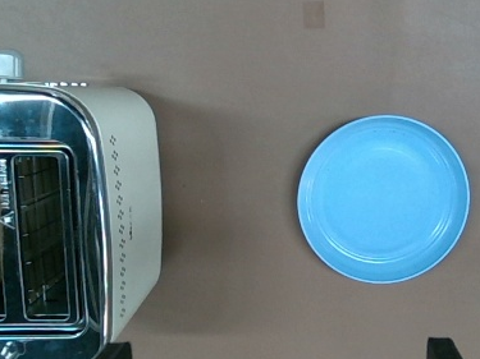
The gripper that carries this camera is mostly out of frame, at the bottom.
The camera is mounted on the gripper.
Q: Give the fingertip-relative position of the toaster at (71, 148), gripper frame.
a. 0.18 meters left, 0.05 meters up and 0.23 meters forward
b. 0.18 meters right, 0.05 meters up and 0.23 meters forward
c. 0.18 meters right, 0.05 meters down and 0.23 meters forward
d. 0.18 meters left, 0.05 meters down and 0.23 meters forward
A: a.
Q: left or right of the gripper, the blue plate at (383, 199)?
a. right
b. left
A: a.
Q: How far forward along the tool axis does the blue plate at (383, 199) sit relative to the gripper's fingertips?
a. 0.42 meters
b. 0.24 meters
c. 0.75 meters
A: a.
